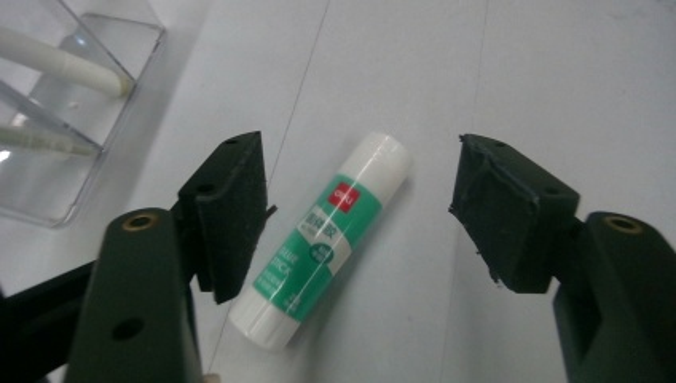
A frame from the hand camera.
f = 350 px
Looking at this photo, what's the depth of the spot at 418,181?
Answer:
165 millimetres
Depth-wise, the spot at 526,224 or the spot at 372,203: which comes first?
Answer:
The spot at 526,224
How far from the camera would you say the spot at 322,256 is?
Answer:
131 millimetres
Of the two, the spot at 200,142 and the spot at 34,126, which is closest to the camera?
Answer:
The spot at 34,126
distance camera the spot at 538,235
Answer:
78 millimetres
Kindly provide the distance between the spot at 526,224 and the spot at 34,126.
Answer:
181 millimetres
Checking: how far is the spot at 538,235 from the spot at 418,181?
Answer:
89 millimetres
